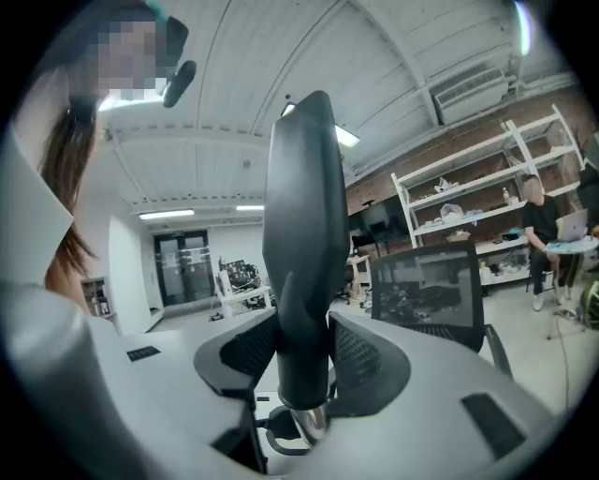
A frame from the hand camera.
3D dist point (x=252, y=232) to point (x=260, y=153) (feet):
12.4
point (x=260, y=153) depth from viewpoint (feet):
7.5
camera depth of point (x=252, y=232) (feet):
18.4
d(point (x=217, y=256), point (x=232, y=274)) (feet):
12.2
point (x=232, y=274) camera distance (feet):
5.8
point (x=217, y=256) z-depth (feet):
15.6
